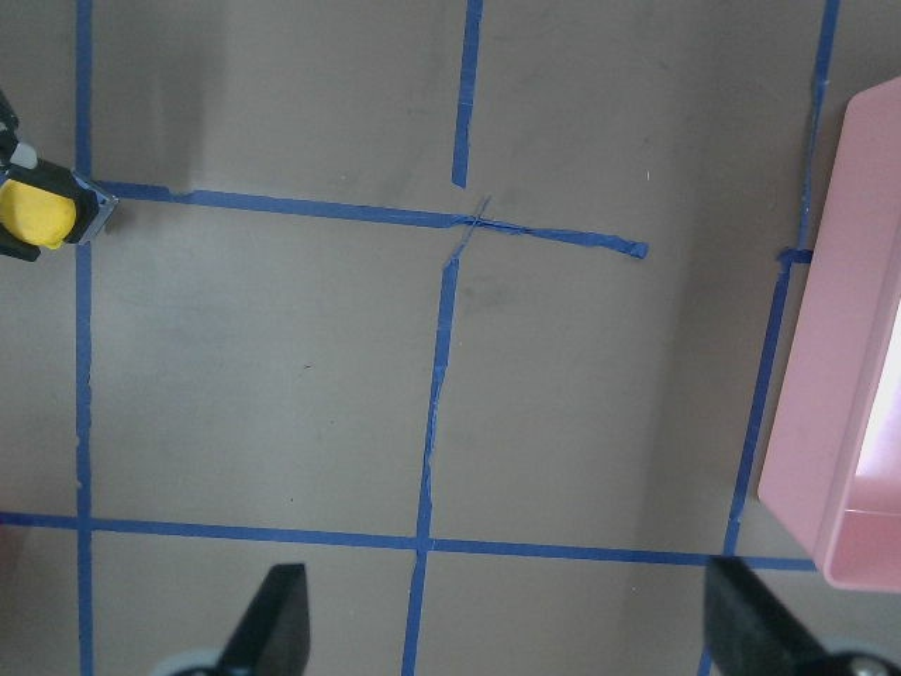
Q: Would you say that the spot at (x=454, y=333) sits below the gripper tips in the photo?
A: No.
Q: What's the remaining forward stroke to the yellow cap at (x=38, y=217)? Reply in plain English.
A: Measured along the approach axis, the fingertips are short of the yellow cap at (x=38, y=217) by 19.8 cm.
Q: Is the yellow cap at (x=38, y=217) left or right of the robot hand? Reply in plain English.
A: Compared with the jaws, the yellow cap at (x=38, y=217) is off to the left.
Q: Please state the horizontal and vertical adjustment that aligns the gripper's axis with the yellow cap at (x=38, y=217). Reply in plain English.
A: The alignment correction needed for the yellow cap at (x=38, y=217) in the end effector's frame is 23.6 cm left and 10.3 cm up.
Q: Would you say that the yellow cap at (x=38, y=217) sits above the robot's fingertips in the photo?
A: Yes.
